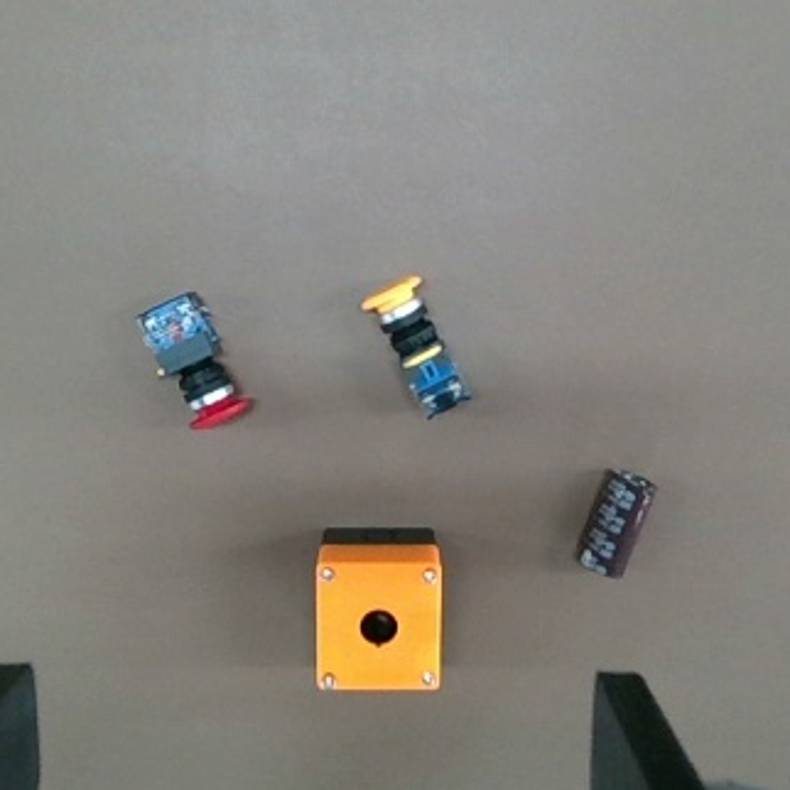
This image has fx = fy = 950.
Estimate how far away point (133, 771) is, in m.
0.625
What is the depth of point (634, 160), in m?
0.571
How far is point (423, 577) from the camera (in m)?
0.547
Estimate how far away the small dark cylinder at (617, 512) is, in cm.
58.9
